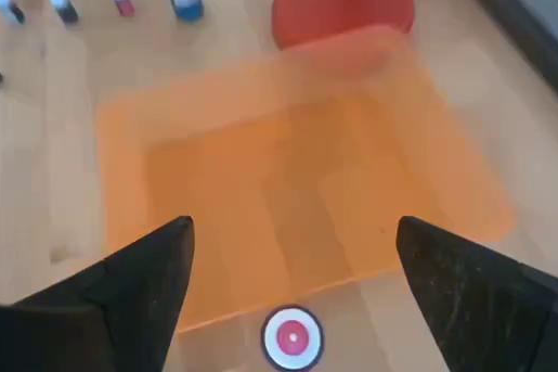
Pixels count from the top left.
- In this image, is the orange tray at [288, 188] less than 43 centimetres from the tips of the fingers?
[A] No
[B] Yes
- B
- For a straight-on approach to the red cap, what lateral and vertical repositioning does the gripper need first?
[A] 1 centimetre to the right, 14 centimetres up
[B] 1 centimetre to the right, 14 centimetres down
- B
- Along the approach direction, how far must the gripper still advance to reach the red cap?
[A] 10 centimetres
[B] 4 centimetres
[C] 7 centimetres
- A
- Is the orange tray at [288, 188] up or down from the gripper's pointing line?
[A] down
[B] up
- A
